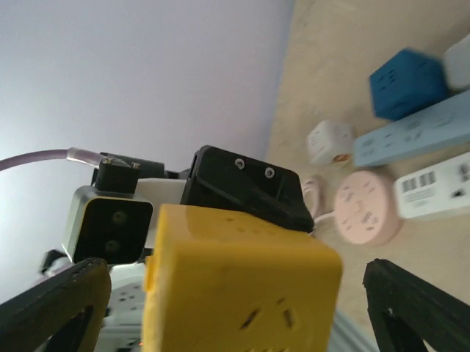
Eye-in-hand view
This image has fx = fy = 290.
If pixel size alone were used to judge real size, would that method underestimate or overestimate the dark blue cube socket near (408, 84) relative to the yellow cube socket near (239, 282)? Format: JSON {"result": "underestimate"}
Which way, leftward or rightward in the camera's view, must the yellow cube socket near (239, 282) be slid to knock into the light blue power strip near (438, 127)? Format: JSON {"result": "rightward"}
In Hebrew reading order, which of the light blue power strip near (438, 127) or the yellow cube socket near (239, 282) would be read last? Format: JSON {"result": "the yellow cube socket"}
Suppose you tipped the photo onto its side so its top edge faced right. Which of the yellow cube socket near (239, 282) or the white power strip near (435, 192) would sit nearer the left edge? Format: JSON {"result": "the yellow cube socket"}
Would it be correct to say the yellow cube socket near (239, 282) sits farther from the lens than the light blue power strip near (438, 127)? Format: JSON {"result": "no"}
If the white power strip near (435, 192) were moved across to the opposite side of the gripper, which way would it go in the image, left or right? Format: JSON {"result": "left"}
